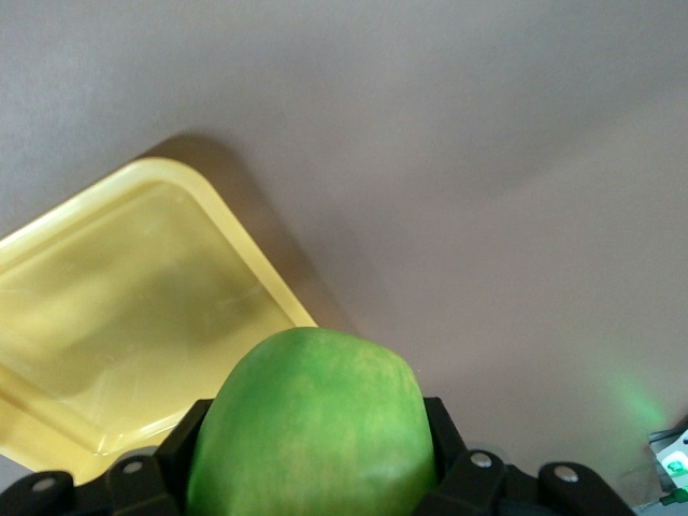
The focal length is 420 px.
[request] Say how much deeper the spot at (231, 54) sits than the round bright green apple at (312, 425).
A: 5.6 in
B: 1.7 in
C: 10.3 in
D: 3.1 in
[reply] A: 5.6 in
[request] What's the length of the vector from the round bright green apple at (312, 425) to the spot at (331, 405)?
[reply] 0.3 in
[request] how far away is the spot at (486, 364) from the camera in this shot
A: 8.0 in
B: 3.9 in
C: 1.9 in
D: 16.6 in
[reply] D: 16.6 in
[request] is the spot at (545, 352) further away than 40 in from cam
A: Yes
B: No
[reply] B: No
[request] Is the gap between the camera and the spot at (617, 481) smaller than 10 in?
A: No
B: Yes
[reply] A: No
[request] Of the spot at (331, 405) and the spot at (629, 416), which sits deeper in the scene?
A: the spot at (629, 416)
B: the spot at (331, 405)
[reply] A: the spot at (629, 416)
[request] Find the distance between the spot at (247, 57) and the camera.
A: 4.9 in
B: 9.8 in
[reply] B: 9.8 in
